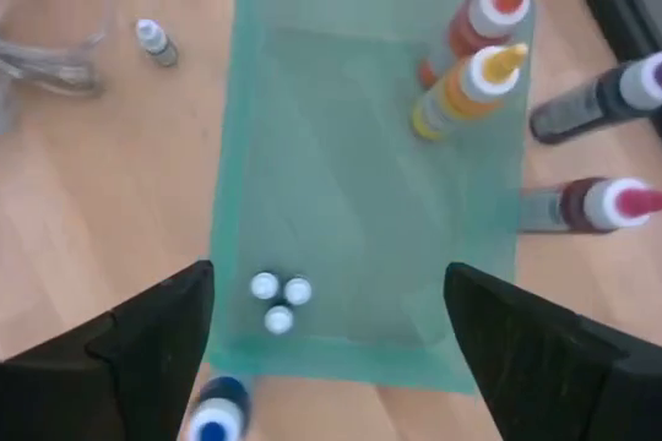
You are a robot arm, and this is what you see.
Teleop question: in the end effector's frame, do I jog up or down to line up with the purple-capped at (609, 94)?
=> up
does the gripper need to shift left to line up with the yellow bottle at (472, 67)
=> no
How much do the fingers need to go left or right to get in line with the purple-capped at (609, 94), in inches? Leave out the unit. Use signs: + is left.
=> -6.9
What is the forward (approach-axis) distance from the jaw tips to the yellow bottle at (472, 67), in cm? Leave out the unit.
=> 14.4
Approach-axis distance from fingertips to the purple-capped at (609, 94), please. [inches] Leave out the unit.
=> 6.0
